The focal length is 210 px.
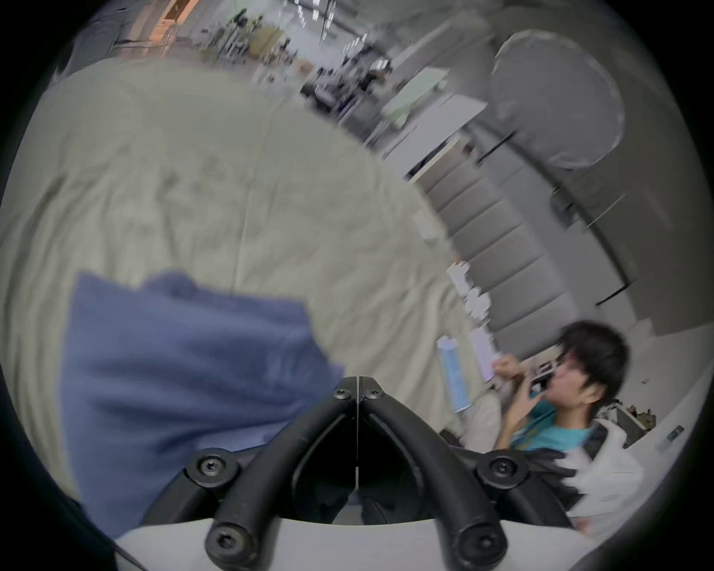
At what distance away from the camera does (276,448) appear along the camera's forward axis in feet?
0.17
